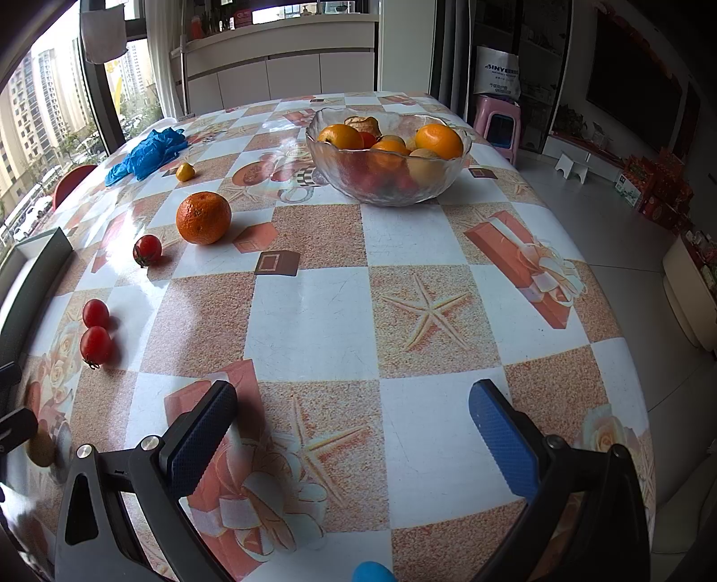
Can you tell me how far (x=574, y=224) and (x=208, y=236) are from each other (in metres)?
1.70

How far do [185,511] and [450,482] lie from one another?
0.11 metres

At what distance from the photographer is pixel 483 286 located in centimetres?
14.6

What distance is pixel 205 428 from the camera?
0.08m

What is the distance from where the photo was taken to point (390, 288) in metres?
0.15

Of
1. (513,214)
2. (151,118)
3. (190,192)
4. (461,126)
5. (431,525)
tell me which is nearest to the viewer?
(431,525)

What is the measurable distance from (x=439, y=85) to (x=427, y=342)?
152.3cm

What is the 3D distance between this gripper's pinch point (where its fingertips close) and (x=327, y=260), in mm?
71

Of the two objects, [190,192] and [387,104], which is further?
[387,104]

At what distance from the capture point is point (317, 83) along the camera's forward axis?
43.88 inches

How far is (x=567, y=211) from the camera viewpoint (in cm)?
119.1

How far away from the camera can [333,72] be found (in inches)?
41.86

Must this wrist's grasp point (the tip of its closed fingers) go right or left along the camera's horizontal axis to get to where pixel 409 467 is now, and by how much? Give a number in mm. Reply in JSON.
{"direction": "right", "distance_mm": 22}

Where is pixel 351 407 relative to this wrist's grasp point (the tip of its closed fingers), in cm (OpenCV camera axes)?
(-0.1, 0.6, -1.9)

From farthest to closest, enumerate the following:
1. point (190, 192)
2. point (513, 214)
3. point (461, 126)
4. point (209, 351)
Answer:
point (461, 126) → point (190, 192) → point (513, 214) → point (209, 351)

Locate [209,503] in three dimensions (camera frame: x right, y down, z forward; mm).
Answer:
(-59, 82, 81)

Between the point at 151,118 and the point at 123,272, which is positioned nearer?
the point at 123,272

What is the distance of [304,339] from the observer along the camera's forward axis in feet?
0.42

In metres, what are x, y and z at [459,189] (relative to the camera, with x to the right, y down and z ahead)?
(0.090, -0.098, 0.205)

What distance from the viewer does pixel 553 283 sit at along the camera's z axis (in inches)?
5.59

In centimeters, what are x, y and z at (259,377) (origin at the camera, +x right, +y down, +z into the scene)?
(-4.2, 3.2, 11.7)

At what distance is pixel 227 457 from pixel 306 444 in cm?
3.5

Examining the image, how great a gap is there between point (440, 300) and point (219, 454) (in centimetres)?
13.0

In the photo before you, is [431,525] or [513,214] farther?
[513,214]

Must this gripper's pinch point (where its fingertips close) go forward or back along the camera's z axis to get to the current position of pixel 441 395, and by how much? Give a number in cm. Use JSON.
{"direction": "back", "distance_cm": 1.8}

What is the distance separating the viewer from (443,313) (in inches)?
5.35

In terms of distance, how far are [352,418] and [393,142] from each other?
0.18 m
